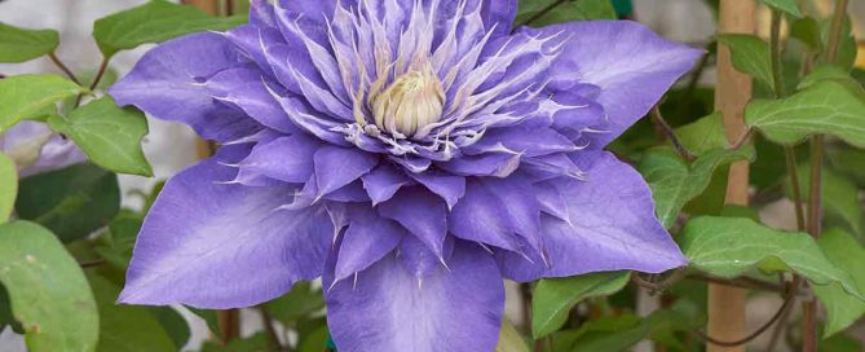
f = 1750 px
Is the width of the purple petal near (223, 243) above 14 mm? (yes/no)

Yes.

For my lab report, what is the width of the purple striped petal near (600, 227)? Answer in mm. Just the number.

28

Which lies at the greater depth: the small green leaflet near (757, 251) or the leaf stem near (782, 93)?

leaf stem

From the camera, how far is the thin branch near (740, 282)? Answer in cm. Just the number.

50.0

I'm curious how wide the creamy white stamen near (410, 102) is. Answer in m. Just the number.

0.017

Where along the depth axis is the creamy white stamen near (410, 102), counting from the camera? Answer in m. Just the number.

0.392

